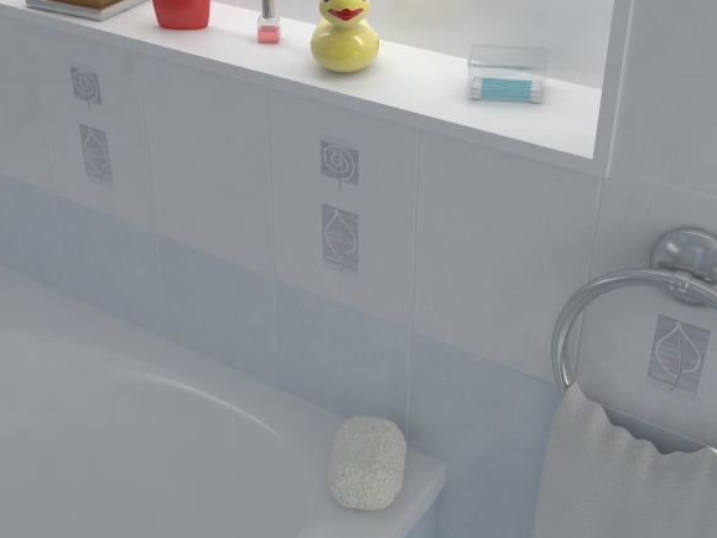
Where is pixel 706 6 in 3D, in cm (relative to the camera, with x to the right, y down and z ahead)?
(36, -27, 116)

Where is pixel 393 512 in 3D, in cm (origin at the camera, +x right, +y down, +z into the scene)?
(5, 36, 159)

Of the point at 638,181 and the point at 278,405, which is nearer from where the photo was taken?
the point at 638,181

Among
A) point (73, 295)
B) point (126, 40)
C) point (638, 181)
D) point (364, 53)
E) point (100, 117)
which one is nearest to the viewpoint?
point (638, 181)

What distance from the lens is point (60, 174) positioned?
1934 millimetres

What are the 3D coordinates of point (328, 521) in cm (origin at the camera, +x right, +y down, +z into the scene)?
(-4, 37, 157)

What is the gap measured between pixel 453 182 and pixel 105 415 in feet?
2.76

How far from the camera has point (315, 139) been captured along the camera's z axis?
5.09ft

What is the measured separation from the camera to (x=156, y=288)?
75.4 inches

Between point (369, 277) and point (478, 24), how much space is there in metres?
0.38

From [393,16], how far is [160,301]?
2.16ft

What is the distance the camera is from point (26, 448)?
1967 mm

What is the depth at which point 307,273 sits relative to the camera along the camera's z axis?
1677 millimetres

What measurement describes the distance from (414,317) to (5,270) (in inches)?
38.5

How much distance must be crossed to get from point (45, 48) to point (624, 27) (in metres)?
1.00

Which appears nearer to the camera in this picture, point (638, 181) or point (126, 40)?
point (638, 181)

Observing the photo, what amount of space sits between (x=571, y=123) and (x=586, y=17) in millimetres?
156

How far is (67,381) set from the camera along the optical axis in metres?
1.94

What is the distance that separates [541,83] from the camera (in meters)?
1.42

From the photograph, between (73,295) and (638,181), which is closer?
(638,181)

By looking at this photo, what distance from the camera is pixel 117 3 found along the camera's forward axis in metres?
1.76

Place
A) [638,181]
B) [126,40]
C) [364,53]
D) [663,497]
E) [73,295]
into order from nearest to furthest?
[638,181]
[663,497]
[364,53]
[126,40]
[73,295]

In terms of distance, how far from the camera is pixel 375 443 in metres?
1.61
